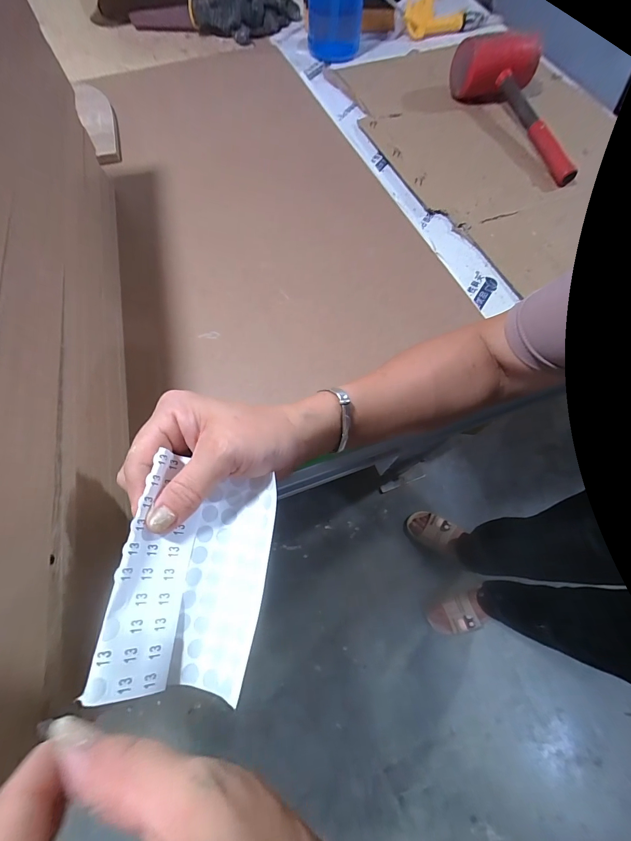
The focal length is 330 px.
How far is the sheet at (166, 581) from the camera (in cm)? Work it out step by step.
Edge pixels: (163, 448), (95, 708)
Real span ≈ 14.8 cm
Span in pixels = sqrt((163 - 95)^2 + (708 - 448)^2) = 269 px
Distance = focal length * real span / span in pixels = 330 * 14.8 / 269 = 18.2 cm
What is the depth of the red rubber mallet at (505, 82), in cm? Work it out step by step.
Edge pixels: (514, 32), (559, 187)
Real span ≈ 26.2 cm
Span in pixels = sqrt((559 - 514)^2 + (187 - 32)^2) = 161 px
Distance = focal length * real span / span in pixels = 330 * 26.2 / 161 = 53.7 cm
